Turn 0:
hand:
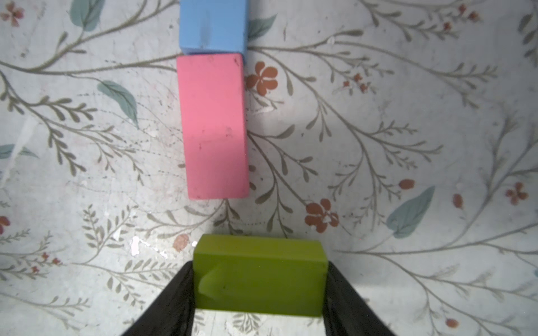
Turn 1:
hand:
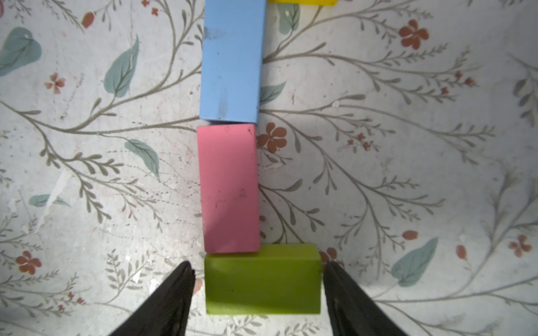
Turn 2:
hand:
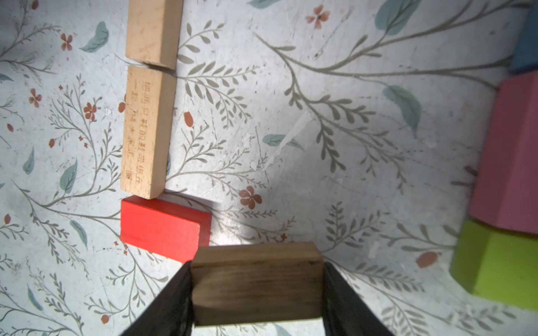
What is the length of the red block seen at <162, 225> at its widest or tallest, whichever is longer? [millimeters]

62 mm

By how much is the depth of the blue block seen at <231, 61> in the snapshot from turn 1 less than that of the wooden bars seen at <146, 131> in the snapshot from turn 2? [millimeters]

27 mm

